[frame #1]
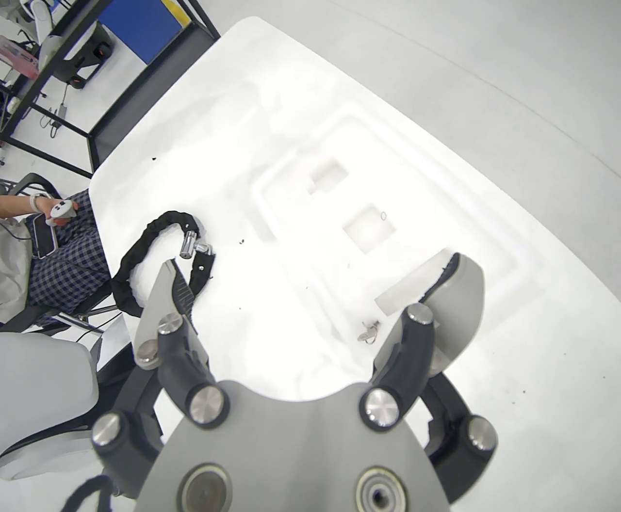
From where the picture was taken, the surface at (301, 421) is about 56 mm away.
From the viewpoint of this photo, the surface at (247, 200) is 388 mm away.
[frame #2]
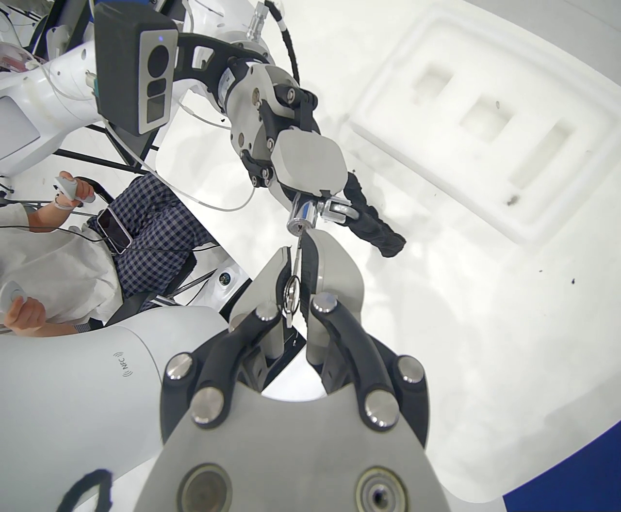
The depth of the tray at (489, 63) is 289 mm.
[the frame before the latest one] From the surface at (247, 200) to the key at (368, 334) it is 275 mm.
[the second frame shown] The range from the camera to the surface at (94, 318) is 705 mm.
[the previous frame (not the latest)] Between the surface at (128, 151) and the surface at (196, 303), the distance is 430 mm.
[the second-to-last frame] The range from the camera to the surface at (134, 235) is 469 mm.
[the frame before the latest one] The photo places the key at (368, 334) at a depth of 253 mm.
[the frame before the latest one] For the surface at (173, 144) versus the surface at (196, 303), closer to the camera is the surface at (196, 303).
